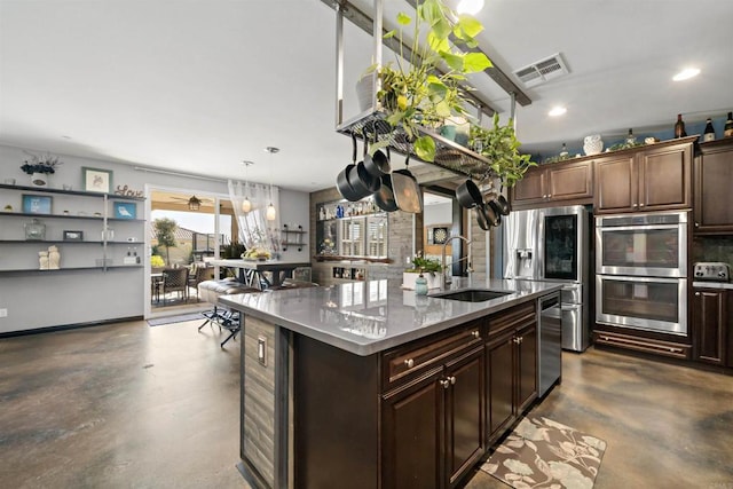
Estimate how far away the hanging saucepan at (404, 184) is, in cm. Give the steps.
Opposite edges: (406, 157), (422, 211)
Physical span ≈ 33.7 cm
Span in the image = √((422 - 406)² + (211 - 157)²) = 56 px
Focal length ≈ 310 px
Distance = focal length · physical span / span in the image = 310 · 33.7 / 56 = 186.6 cm
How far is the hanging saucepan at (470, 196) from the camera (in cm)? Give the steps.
Opposite edges: (469, 179), (469, 208)
Physical span ≈ 23.4 cm
Span in the image = 208 - 179 = 29 px
Distance = focal length · physical span / span in the image = 310 · 23.4 / 29 = 250.1 cm
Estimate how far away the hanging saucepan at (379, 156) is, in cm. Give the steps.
Opposite edges: (365, 130), (372, 175)
Physical span ≈ 24.6 cm
Span in the image = √((372 - 365)² + (175 - 130)²) = 46 px
Distance = focal length · physical span / span in the image = 310 · 24.6 / 46 = 165.8 cm
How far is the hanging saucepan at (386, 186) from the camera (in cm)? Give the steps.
Opposite edges: (386, 147), (396, 211)
Physical span ≈ 38.8 cm
Span in the image = √((396 - 386)² + (211 - 147)²) = 65 px
Distance = focal length · physical span / span in the image = 310 · 38.8 / 65 = 185.0 cm
